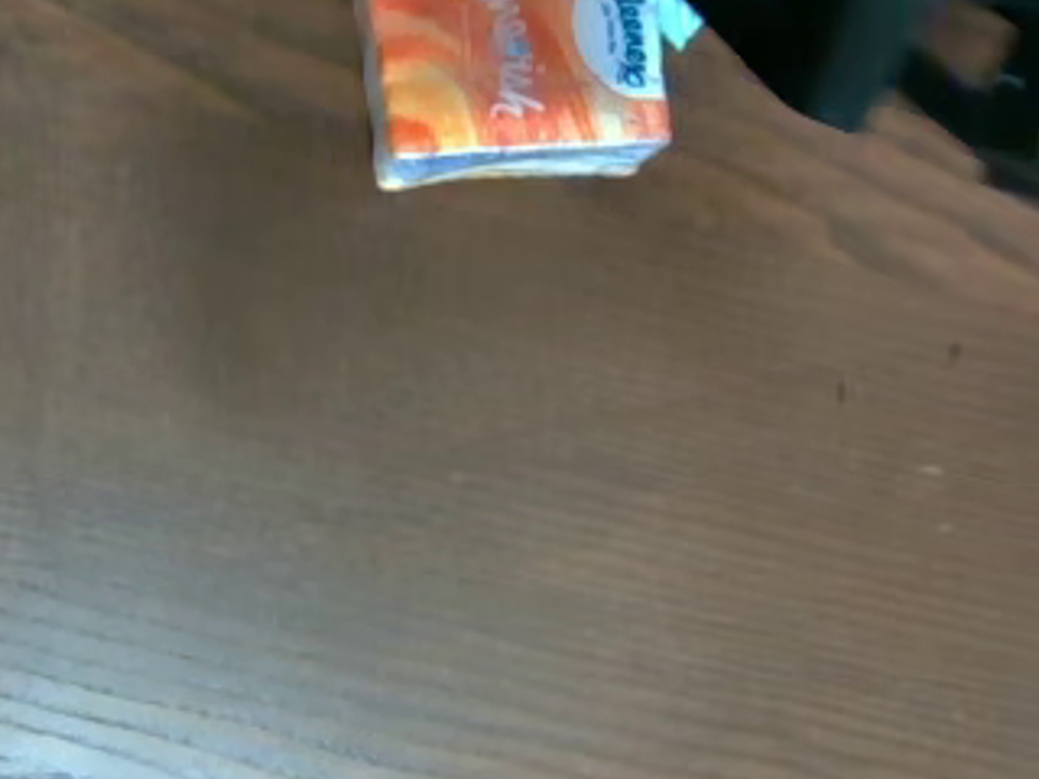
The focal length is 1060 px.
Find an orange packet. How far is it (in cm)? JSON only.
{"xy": [511, 37], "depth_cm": 24.9}
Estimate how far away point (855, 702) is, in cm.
31.9
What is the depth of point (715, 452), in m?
0.306
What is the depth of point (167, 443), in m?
0.280
